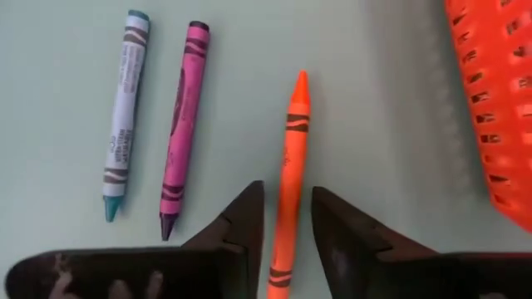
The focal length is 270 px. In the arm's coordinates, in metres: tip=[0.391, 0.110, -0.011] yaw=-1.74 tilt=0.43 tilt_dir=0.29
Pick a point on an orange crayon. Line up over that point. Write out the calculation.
Orange crayon: pixel (290, 158)
Where the gripper would land: (296, 197)
Error right in the image ≈ -0.001 m
Error up in the image ≈ 0.016 m
Image right, in the arm's axes = (cos(yaw), sin(yaw)) = (cos(-1.74), sin(-1.74)) = (-0.168, -0.986)
Image up, in the arm's axes = (-sin(yaw), cos(yaw)) = (0.986, -0.168)
Move = error right × image right + error up × image up = -0.001 × (-0.168, -0.986) + 0.016 × (0.986, -0.168) = (0.016, -0.002) m
Target = tip + move = (0.391, 0.110) + (0.016, -0.002) = (0.407, 0.108) m
Distance to move = √(0.016² + (-0.002)²) = 0.016 m
Lined up before moving (within 0.02 m)? 0.016 < 0.02, so yes
